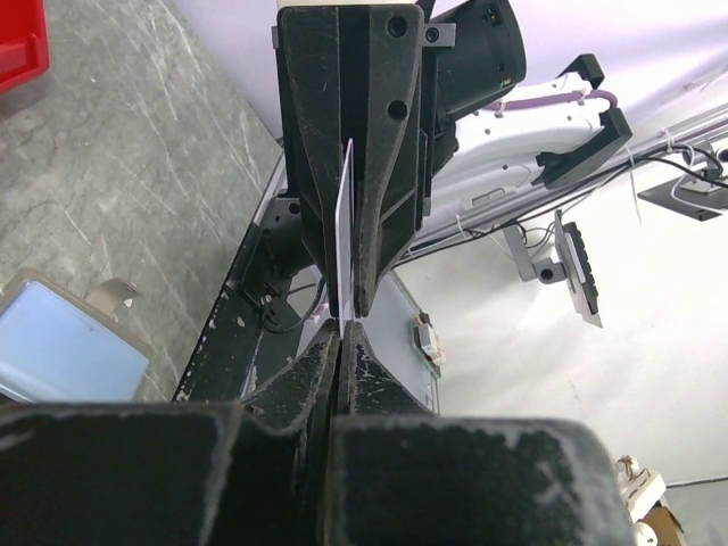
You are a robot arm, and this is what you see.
Judging by eye, the point at (659,406) is 1250 mm from the camera.
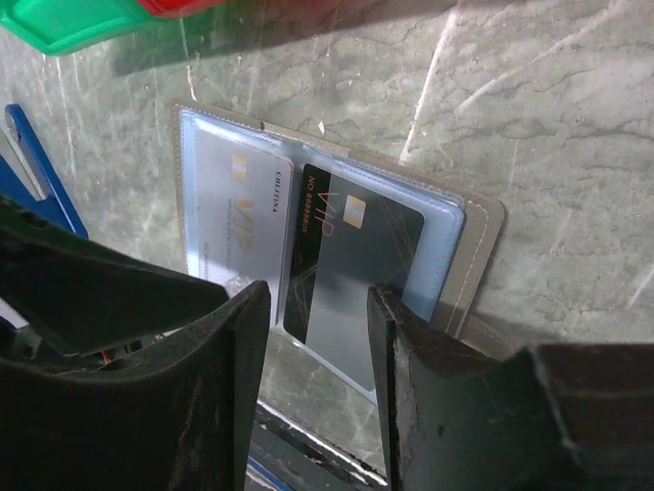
Judging by eye, the point at (428,234) is 134 mm from the camera.
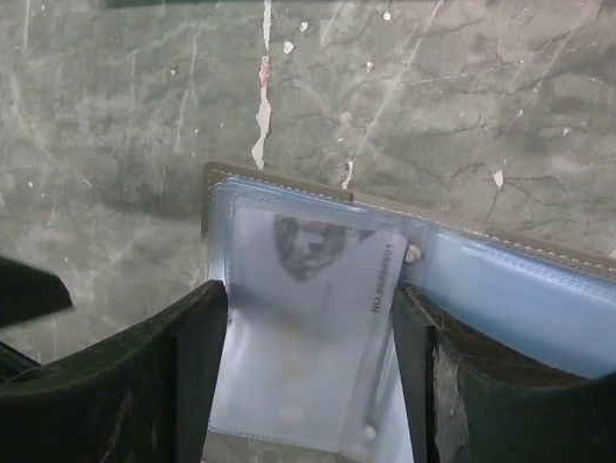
Judging by eye, the point at (144,332) is 101 mm from the camera.
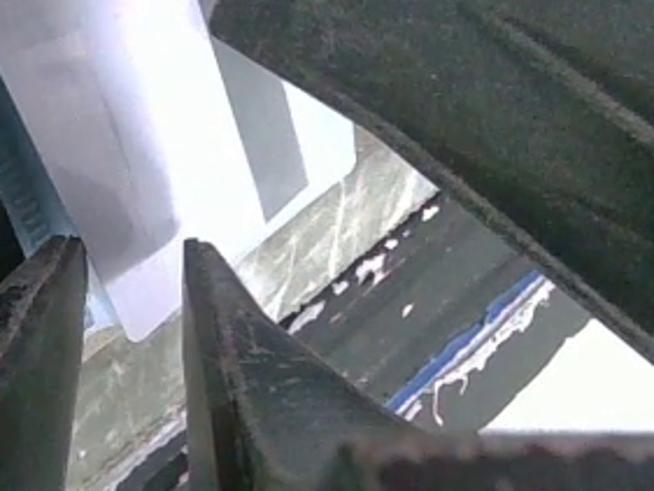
Judging by eye, the point at (217,10) is 125 mm from the camera.
